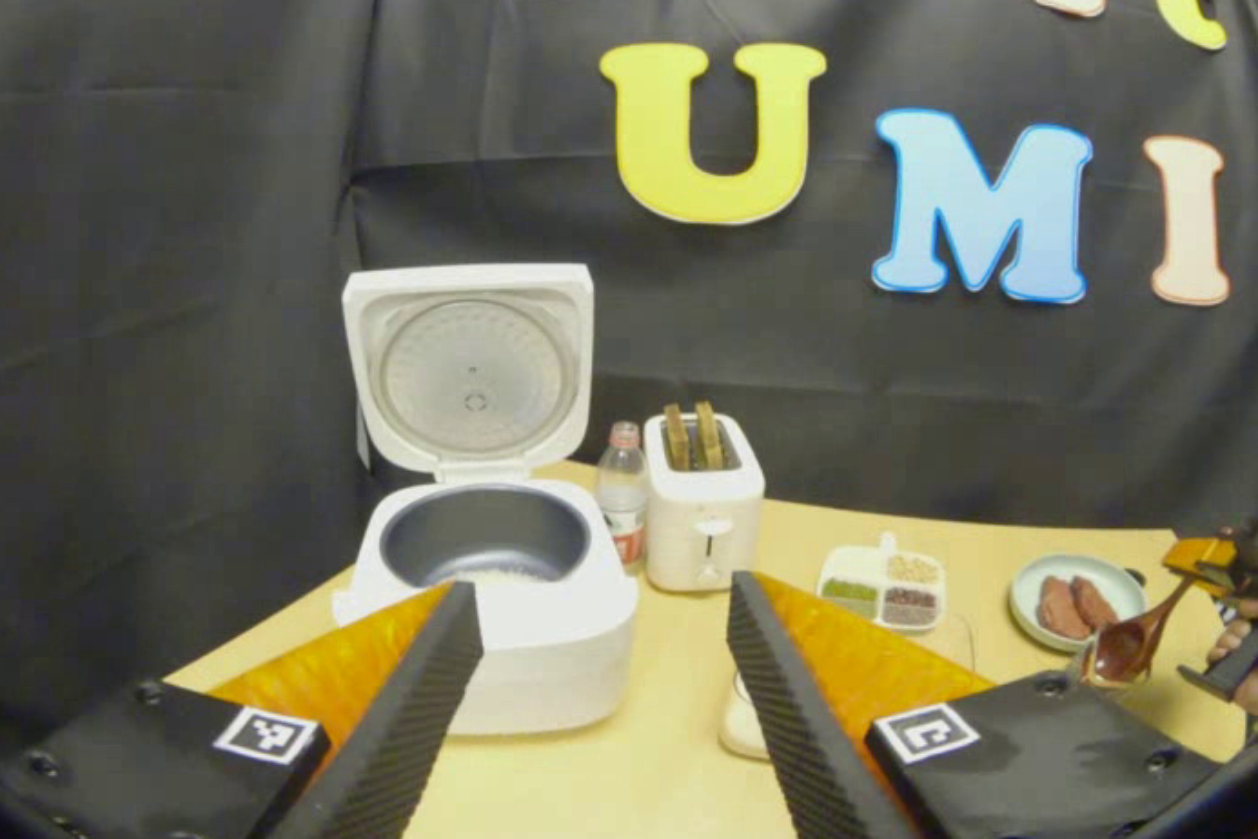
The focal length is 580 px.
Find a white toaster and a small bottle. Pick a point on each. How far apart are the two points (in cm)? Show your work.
White toaster: pixel (703, 509), depth ≈ 63.2 cm
Small bottle: pixel (623, 496), depth ≈ 68.1 cm
Difference in the image plane ≈ 9.1 cm
Depth difference = 68.1 − 63.2 = 4.9 cm
Total distance = √(difference in the image plane² + depth difference²) = √(9.1² + 4.9²) = 10.3 cm
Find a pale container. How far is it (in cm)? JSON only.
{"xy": [739, 720], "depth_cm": 41.0}
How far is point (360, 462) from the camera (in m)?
1.121
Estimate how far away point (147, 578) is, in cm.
67.5
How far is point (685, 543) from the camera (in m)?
0.649
